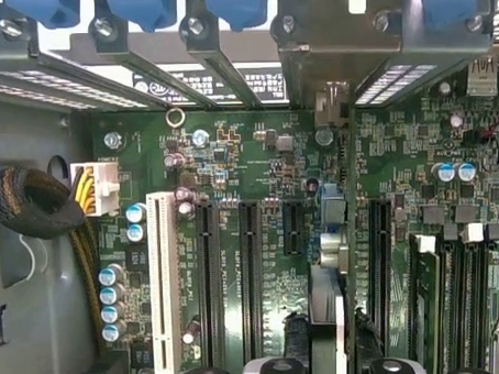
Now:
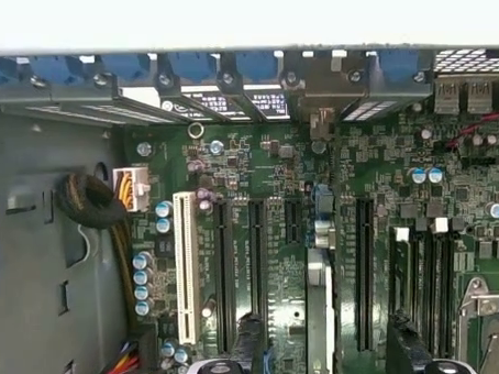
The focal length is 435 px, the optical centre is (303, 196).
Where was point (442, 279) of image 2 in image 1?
[473, 298]
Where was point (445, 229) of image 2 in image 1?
[480, 237]
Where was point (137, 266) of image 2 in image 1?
[105, 282]
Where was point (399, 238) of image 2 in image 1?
[423, 248]
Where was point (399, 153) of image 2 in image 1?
[422, 145]
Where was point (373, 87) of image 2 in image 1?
[407, 39]
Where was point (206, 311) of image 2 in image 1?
[187, 336]
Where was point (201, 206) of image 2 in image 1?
[181, 209]
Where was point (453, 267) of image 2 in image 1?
[487, 284]
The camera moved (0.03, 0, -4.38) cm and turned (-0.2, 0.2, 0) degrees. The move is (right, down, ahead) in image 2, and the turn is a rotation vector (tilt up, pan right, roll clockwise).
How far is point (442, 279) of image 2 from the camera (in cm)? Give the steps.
Same point in image 1: (473, 298)
Lens distortion: small
Without the rotation = (473, 298) rotated by (0.2, -0.2, 0) degrees = (471, 296)
Shift in x = 471 - 442 = 29 px
Pixels from centre = 471 - 303 = 168 px
Depth = (focal length · move right - pixels from centre · move ahead) / shift = (435 · 0.03 - 168 · (-4.38)) / 29 = (13.05 - (-735.84)) / 29 = 748.89 / 29 = 25.8 cm
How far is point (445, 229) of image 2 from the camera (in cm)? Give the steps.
Same point in image 1: (480, 237)
Lens distortion: small
Without the rotation = (480, 237) rotated by (0.2, -0.2, 0) degrees = (478, 235)
Shift in x = 478 - 445 = 33 px
Pixels from centre = 478 - 303 = 175 px
Depth = (focal length · move right - pixels from centre · move ahead) / shift = (435 · 0.03 - 175 · (-4.38)) / 33 = (13.05 - (-766.5)) / 33 = 779.55 / 33 = 23.6 cm
